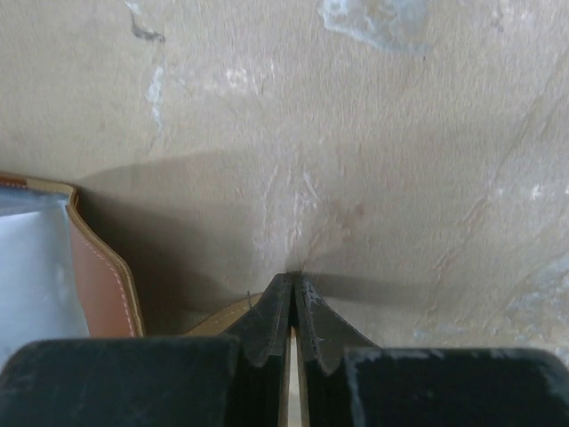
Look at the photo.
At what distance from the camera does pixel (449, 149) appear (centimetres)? That's 11.7 centimetres.
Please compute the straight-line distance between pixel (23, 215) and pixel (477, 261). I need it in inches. Approximately 6.9 inches.
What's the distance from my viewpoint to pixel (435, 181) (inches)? It's roughly 4.8 inches from the lens.
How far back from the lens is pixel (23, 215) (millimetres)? Around 159 millimetres.
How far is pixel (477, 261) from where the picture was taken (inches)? Roughly 5.0 inches.
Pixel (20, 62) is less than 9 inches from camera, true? yes
